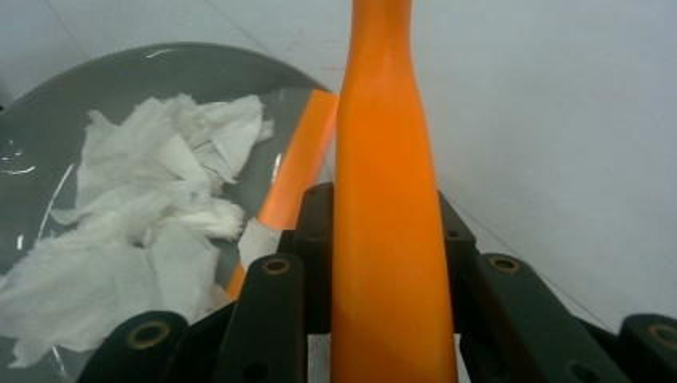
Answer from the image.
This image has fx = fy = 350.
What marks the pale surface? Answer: Thin dark straight lines
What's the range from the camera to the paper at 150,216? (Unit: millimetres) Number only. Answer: 156
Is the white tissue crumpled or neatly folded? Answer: The white tissue is crumpled.
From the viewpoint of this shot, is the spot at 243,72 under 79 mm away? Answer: no
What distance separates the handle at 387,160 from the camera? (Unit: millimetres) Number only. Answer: 85
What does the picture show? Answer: A black robot gripper holds an orange handle-like object beside a round grey dish with white tissue in it, on a pale surface.
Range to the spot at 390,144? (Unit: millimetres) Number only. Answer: 87
